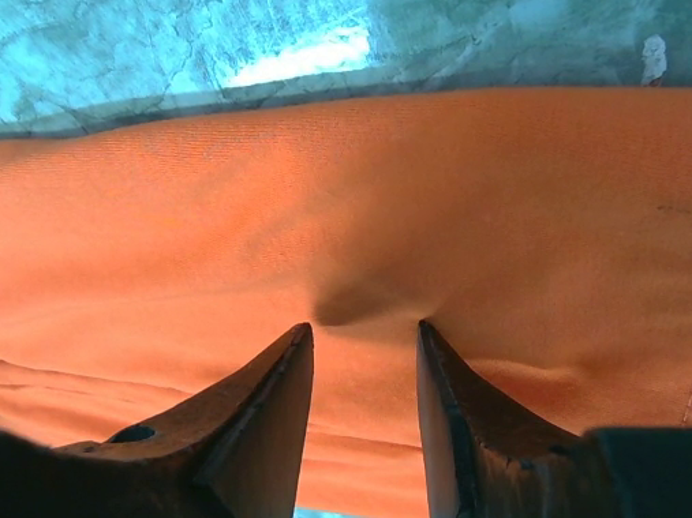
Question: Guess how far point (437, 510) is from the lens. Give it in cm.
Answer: That's 10 cm.

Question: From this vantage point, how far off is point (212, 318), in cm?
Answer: It's about 17 cm away.

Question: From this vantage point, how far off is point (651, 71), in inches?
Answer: It's about 3 in away.

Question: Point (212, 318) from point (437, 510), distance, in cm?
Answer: About 10 cm.

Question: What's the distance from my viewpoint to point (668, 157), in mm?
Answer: Close to 88 mm.

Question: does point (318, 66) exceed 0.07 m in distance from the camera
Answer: Yes

